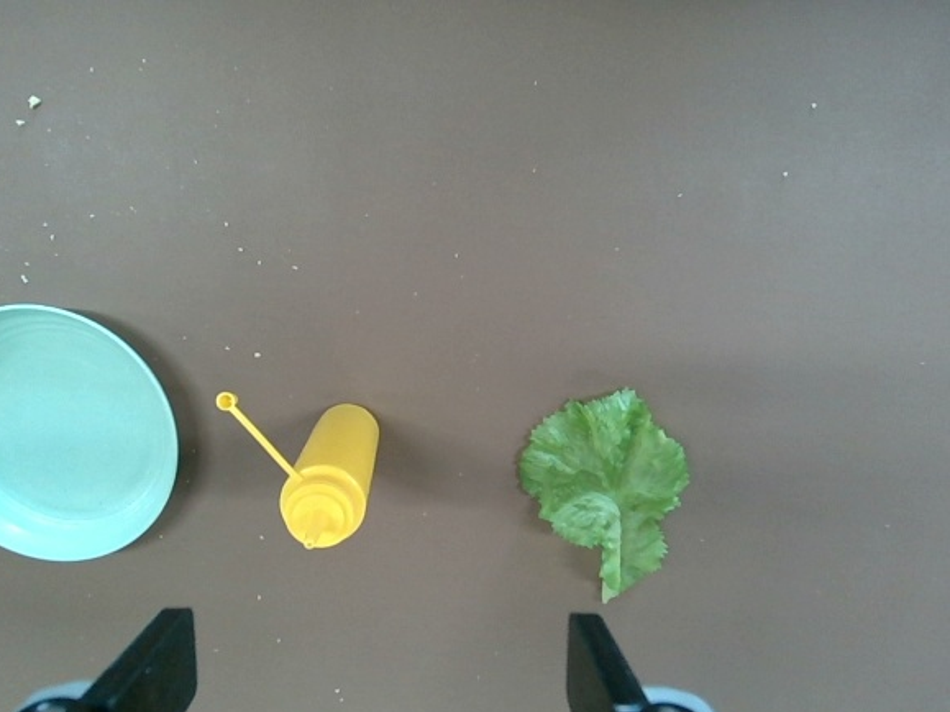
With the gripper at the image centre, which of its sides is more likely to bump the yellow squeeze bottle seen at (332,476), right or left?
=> Left
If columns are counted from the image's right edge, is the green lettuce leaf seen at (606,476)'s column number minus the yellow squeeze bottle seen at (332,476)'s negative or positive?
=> Negative
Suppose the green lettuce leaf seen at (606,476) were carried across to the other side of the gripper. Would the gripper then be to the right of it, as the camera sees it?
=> Yes
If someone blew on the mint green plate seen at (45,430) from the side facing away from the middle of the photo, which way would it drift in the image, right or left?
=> Right
